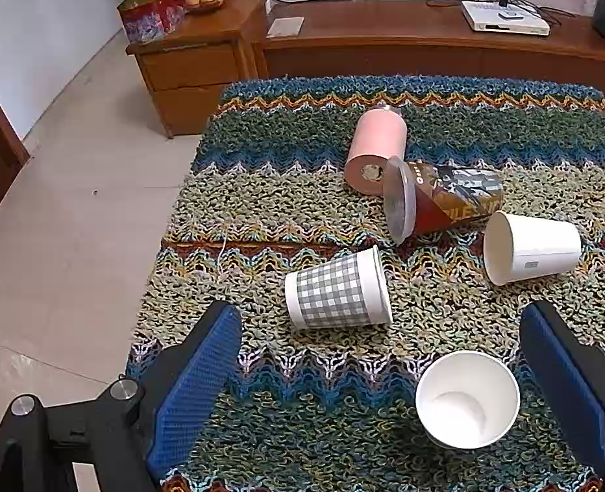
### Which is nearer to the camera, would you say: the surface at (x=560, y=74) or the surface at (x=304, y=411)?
the surface at (x=304, y=411)

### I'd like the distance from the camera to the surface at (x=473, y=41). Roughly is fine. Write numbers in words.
forty-six inches

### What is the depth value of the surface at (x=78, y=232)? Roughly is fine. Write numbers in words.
fifty-six inches

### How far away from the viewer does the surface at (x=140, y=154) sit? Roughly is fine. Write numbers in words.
sixty-four inches

